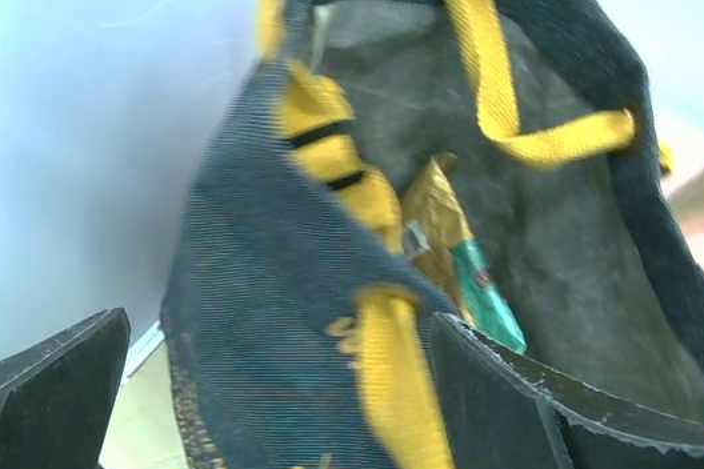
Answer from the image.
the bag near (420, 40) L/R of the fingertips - right
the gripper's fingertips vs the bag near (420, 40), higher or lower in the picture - lower
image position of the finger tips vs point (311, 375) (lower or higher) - higher
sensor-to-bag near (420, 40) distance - 274 mm
